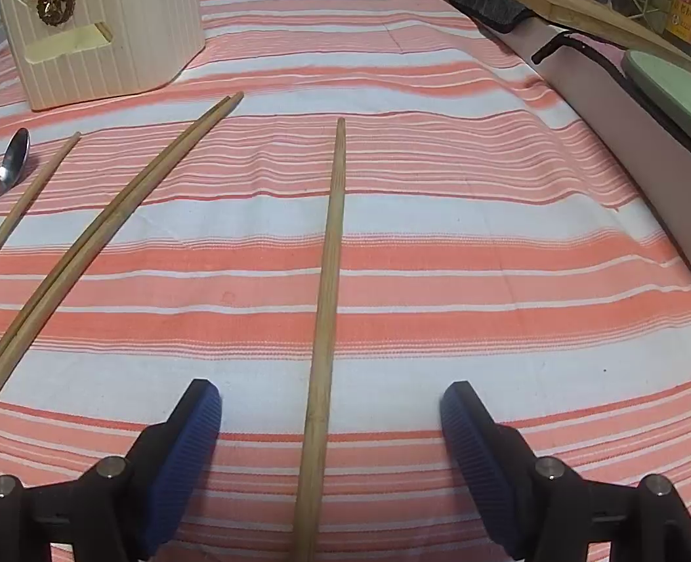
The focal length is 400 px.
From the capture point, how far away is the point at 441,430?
4.54 inches

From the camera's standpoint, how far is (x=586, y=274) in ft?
0.506

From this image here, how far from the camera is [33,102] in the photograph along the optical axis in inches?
10.10

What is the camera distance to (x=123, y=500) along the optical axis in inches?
2.50

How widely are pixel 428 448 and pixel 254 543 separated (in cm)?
5.7

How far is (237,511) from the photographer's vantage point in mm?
97

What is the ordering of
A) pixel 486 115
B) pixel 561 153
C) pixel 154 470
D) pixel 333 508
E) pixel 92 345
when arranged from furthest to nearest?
pixel 486 115, pixel 561 153, pixel 92 345, pixel 333 508, pixel 154 470

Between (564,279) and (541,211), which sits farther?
(541,211)

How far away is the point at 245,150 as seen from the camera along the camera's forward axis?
20.7 cm

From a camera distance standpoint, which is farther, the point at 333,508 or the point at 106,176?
the point at 106,176

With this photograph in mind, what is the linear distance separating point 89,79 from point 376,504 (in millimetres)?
346

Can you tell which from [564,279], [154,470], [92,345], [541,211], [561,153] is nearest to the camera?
[154,470]

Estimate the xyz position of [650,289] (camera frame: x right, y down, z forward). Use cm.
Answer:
(13.7, 0.4, 14.3)

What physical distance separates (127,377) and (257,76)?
0.241m

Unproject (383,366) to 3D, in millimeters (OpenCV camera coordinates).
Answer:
(13, 28, 129)

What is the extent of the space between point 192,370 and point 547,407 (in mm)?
120

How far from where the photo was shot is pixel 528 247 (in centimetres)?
16.6

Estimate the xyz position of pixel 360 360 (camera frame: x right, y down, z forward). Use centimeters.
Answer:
(0.5, 2.6, 13.1)

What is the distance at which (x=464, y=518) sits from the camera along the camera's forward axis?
0.097 m

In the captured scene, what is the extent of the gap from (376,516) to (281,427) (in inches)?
1.53

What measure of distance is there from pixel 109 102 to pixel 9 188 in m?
0.108

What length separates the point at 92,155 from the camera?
208mm

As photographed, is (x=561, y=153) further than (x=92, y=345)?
Yes
